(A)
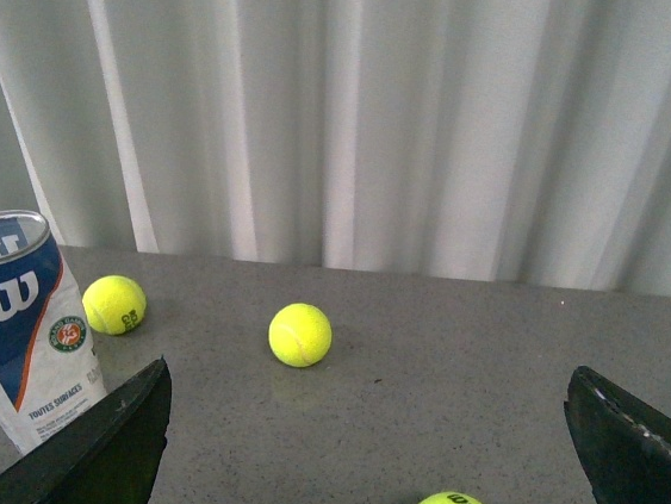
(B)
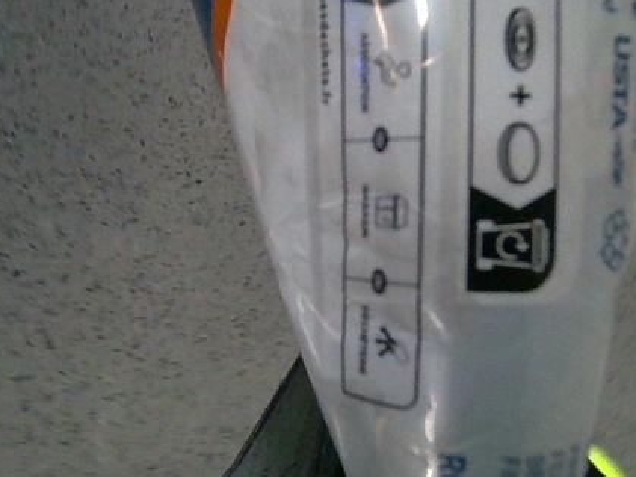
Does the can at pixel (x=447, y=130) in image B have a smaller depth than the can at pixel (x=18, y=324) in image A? Yes
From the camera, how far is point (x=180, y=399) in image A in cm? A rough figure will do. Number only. 47
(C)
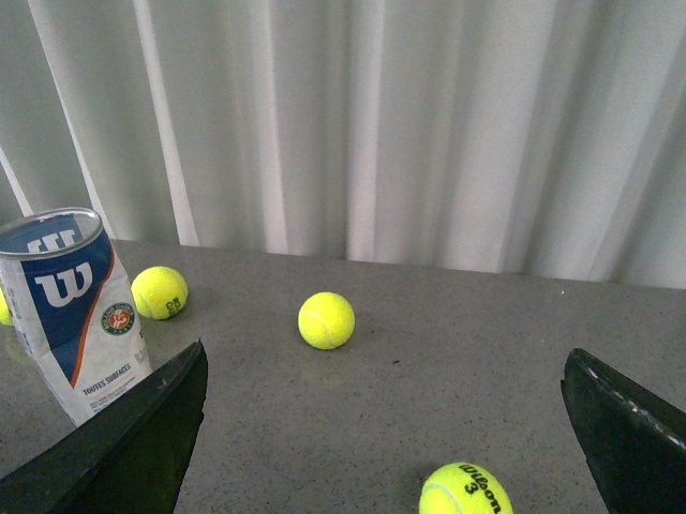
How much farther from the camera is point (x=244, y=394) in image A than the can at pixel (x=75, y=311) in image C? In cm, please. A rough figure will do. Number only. 18
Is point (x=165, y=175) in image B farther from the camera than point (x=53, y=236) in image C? No
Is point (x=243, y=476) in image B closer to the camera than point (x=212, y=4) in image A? Yes
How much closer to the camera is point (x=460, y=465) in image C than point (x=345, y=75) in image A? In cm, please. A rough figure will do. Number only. 25
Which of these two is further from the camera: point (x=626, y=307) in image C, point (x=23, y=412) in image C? point (x=626, y=307) in image C
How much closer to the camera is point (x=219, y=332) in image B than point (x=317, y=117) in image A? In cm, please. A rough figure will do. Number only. 38
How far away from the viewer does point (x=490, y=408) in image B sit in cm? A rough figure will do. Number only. 6
